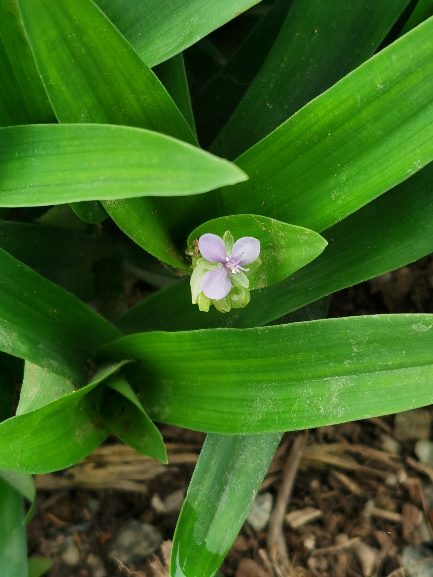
Does the purple flower fit in 1 inch of space side to side? True or false? -> True.
Does the gray stone at (136, 542) fit in 0.9 inches of space side to side? True or false? -> True.
Does the green leaf at (272, 244) fit in 1.5 inches of space side to side? True or false? -> True.
How far into the scene is the purple flower, counting from the camera? Give it in inches. A rough figure will do. Just the number. -> 6
